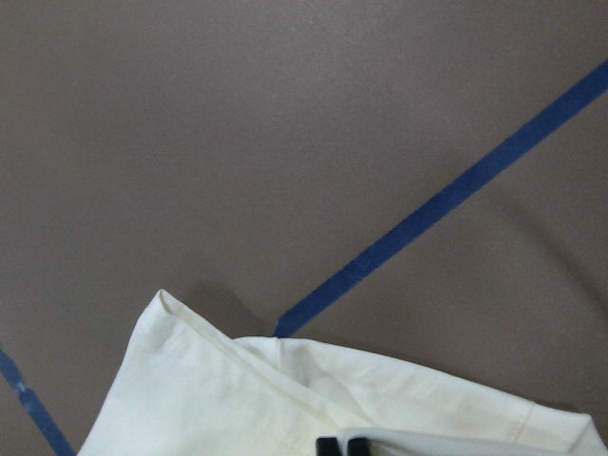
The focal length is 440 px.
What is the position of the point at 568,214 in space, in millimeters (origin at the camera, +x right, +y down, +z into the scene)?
(111, -5, 184)

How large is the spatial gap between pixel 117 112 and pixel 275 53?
3.40 inches

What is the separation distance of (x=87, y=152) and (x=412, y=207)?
166 millimetres

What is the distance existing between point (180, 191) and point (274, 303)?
0.072 metres

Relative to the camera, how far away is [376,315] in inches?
7.79

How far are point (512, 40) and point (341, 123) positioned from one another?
81 mm

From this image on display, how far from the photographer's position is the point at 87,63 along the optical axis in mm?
228

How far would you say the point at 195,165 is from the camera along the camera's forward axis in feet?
0.708

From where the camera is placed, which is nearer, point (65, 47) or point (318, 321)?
point (318, 321)

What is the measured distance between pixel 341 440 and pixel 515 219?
11.5 centimetres

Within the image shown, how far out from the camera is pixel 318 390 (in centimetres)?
20.0

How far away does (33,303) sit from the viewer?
232mm

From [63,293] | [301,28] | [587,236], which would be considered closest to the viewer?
[587,236]

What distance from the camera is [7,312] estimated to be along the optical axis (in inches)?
9.25

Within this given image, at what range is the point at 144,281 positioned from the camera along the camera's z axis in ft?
0.721

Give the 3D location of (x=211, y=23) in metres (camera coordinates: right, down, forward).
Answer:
(-0.046, -0.100, 0.215)

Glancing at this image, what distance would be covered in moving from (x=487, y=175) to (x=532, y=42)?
0.060 m

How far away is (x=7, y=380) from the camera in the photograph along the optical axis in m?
0.235

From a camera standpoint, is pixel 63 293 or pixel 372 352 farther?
pixel 63 293

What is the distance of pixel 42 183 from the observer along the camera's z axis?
23.2cm

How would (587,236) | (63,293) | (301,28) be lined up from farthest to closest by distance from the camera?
(63,293), (301,28), (587,236)

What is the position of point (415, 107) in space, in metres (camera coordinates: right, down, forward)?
(0.049, -0.053, 0.196)

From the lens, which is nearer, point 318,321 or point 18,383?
point 318,321
